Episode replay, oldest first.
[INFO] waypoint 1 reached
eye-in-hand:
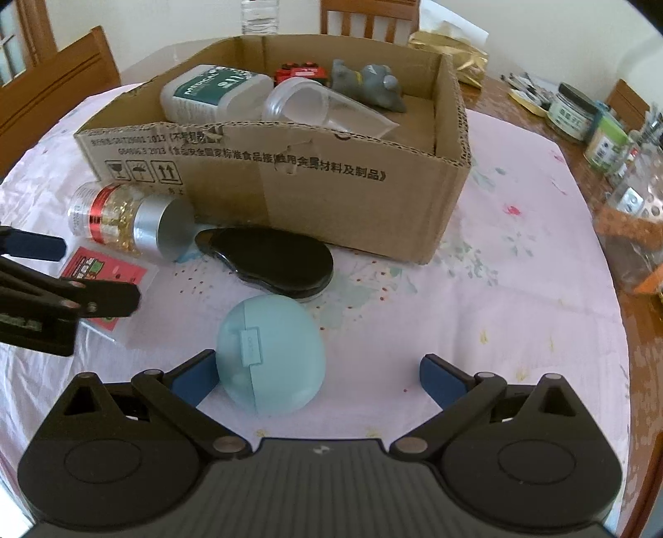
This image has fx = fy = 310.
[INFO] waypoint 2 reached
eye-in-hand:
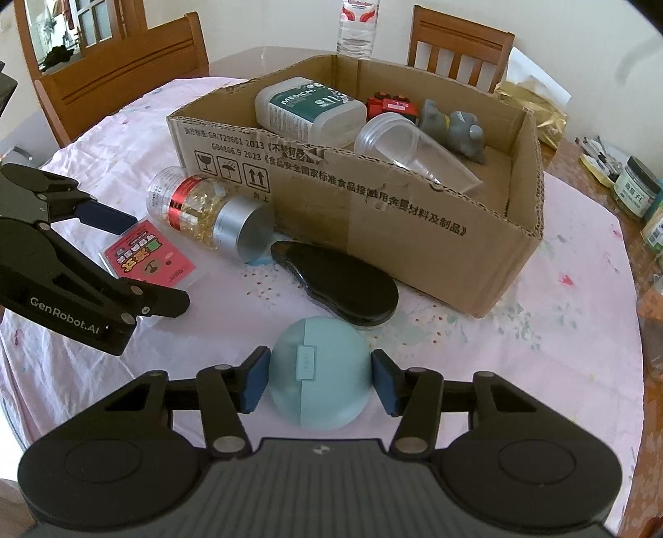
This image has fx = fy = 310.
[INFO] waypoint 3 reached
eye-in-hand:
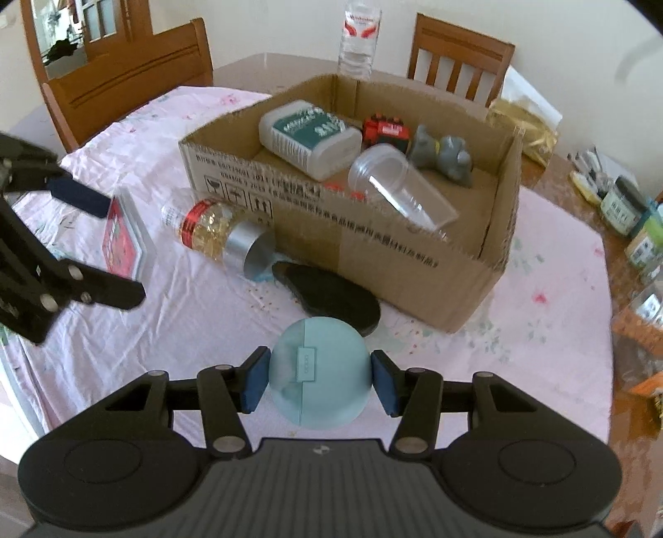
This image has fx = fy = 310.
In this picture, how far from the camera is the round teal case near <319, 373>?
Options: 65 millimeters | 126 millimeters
126 millimeters
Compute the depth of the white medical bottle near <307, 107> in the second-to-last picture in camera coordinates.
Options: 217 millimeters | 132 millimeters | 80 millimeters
217 millimeters
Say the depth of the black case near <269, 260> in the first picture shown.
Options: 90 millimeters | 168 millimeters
168 millimeters
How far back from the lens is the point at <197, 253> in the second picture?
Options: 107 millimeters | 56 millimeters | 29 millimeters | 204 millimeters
204 millimeters
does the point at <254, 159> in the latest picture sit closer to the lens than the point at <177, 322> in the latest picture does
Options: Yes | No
No
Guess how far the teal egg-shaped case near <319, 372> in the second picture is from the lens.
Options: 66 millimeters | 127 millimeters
127 millimeters
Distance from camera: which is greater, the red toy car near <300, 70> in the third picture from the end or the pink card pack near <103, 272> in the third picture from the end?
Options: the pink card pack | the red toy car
the red toy car
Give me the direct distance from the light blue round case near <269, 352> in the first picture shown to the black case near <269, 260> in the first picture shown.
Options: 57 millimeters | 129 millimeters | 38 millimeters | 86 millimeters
57 millimeters
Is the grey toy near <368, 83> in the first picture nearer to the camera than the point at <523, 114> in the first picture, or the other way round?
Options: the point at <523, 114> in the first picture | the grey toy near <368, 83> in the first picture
the grey toy near <368, 83> in the first picture
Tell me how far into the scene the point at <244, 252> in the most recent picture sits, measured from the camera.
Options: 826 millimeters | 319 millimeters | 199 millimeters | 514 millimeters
199 millimeters
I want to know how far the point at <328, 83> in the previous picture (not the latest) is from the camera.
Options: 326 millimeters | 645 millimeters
326 millimeters
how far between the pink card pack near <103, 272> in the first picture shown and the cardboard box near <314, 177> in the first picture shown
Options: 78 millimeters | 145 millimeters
145 millimeters
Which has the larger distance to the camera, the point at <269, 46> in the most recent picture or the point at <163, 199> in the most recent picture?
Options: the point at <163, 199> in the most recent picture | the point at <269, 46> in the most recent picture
the point at <269, 46> in the most recent picture
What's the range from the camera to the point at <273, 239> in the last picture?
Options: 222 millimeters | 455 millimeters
222 millimeters
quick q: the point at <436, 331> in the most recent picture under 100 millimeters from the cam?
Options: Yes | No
No
